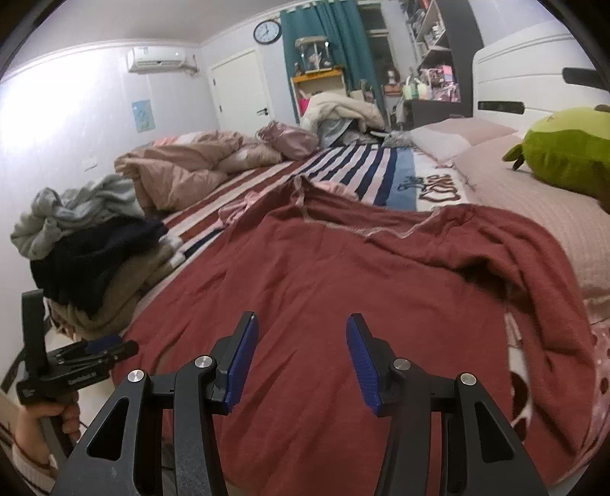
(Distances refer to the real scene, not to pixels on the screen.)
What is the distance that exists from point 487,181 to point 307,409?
48.9cm

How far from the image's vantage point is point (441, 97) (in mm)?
1119

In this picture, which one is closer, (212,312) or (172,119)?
(212,312)

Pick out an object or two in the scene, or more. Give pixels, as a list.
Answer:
- green avocado plush toy (564, 152)

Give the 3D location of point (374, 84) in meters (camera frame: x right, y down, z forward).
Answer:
(0.853, -2.031, 2.076)

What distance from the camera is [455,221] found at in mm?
327

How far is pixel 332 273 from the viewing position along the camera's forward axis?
29.3 centimetres

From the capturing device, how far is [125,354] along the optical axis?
0.196m

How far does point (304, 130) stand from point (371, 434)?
1.237 m

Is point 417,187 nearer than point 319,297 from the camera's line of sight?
No

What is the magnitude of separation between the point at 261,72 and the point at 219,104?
86.7cm

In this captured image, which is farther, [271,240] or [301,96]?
[301,96]

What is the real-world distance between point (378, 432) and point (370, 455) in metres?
0.019

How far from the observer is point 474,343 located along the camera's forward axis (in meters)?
0.156

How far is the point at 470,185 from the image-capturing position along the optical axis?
0.417m

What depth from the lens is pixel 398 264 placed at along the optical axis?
0.273 meters

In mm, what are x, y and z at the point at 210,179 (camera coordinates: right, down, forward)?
(-362, -319, 856)

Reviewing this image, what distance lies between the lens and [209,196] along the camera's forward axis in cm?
82.4
